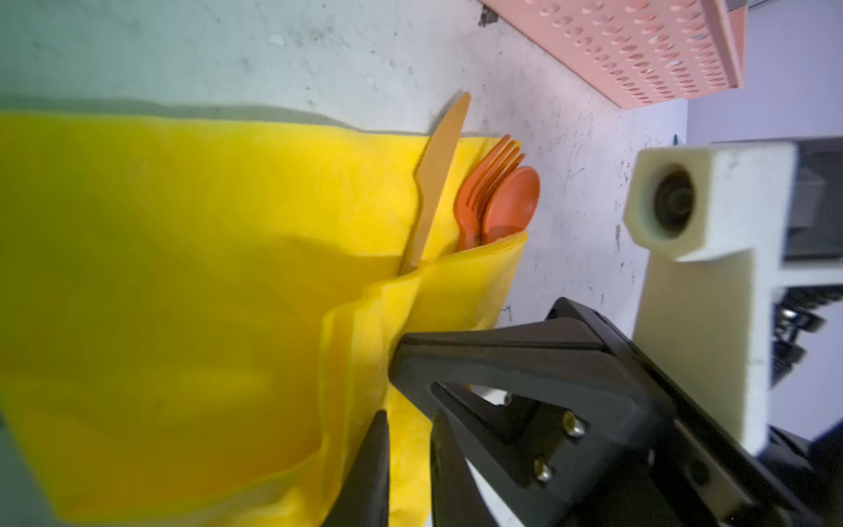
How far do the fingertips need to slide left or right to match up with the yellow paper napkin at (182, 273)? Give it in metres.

It comes to 0.061 m left.

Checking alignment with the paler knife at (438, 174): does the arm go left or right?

For the paler knife at (438, 174), it's right.

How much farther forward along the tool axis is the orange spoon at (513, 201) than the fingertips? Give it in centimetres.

9.0 cm ahead.

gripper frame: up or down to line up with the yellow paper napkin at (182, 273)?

It's up in the gripper's frame.

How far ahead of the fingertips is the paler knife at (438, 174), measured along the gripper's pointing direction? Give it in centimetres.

The paler knife at (438, 174) is 7.2 cm ahead.

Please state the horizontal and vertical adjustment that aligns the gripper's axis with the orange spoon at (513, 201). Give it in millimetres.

Go 54 mm right and 43 mm up.

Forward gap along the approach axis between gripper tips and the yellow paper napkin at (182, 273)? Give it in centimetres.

Around 0.9 cm to go.

